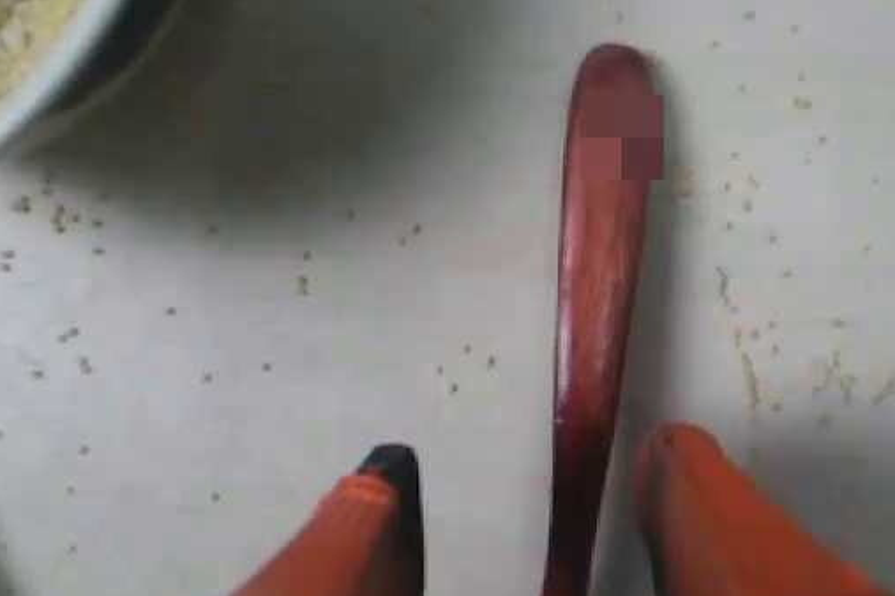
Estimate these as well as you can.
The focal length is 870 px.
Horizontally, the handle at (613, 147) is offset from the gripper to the right.
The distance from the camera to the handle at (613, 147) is 6 in.
